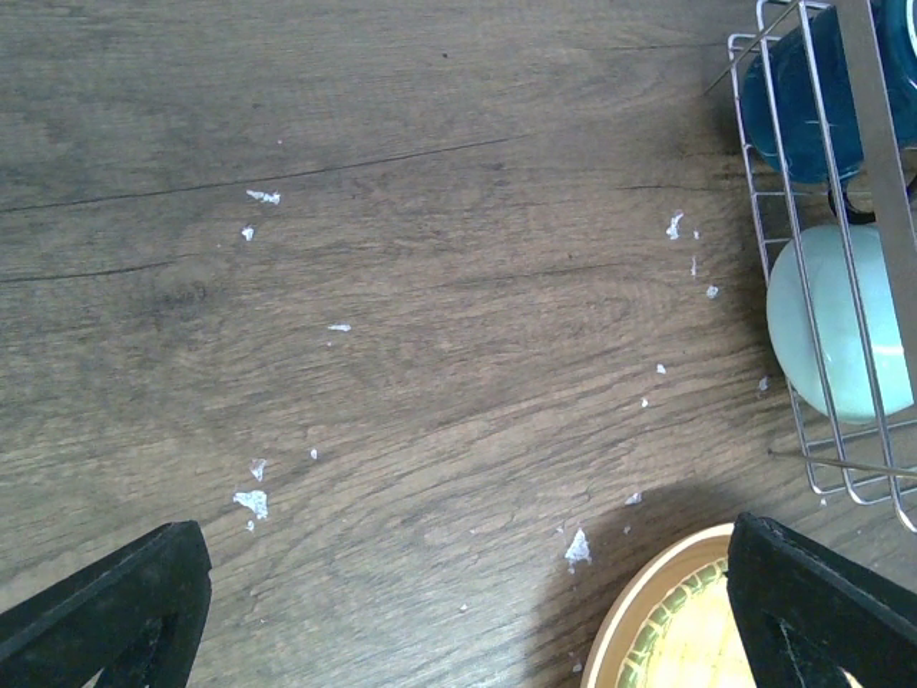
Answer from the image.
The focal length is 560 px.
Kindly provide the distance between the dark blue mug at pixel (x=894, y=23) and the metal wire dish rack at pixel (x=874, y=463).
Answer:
approx. 263 millimetres
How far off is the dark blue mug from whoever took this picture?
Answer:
approx. 258 millimetres
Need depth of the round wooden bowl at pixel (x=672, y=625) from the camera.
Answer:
approx. 281 millimetres
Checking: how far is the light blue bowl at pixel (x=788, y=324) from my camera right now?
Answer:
approx. 307 millimetres
